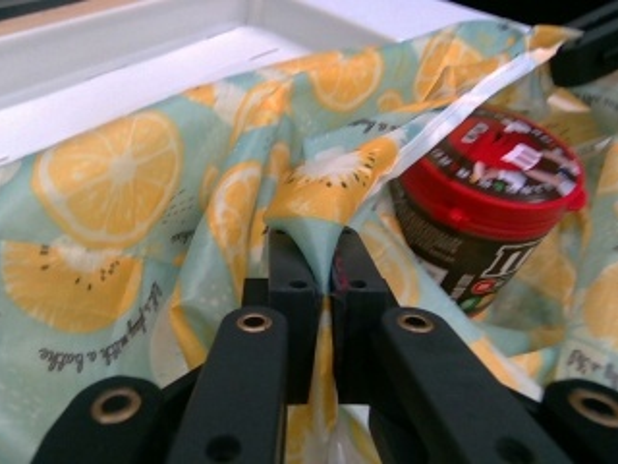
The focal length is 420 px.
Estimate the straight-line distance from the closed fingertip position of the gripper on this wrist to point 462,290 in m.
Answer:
0.09

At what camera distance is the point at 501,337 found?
18.7cm

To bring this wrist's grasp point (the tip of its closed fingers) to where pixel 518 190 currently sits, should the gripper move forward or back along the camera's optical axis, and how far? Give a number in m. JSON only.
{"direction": "forward", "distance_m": 0.036}

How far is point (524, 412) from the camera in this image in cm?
5.4

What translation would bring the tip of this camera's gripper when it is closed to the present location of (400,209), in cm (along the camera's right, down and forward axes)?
(3.7, -1.6, 5.7)

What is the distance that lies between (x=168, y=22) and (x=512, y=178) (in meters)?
0.31

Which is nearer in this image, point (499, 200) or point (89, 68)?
point (499, 200)

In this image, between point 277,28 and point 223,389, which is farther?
point 277,28

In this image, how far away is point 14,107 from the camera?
262 mm

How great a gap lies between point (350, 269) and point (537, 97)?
191 millimetres

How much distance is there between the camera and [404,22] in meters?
0.45

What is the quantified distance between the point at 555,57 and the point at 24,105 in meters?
0.32

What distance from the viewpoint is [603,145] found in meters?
0.23

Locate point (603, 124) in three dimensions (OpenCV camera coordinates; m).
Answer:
(0.152, -0.056, 0.232)

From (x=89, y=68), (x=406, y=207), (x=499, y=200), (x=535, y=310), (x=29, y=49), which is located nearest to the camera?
(x=499, y=200)

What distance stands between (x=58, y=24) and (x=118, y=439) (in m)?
0.32

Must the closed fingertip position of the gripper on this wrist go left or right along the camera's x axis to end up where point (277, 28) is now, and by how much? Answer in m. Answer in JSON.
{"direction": "left", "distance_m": 0.028}

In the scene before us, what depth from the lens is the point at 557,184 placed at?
155 millimetres

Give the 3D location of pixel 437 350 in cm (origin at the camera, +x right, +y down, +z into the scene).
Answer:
(1.9, 1.8, 6.5)

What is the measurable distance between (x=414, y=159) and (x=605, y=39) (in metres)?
0.13

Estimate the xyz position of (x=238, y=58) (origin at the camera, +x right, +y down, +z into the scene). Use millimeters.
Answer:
(-59, -145, 346)

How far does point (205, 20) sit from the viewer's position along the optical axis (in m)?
0.37

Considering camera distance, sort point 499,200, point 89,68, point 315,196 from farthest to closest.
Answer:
point 89,68 > point 499,200 > point 315,196

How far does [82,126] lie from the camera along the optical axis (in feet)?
0.85

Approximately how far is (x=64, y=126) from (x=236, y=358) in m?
0.26

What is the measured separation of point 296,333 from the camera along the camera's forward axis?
79 millimetres

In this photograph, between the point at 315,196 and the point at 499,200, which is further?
the point at 499,200
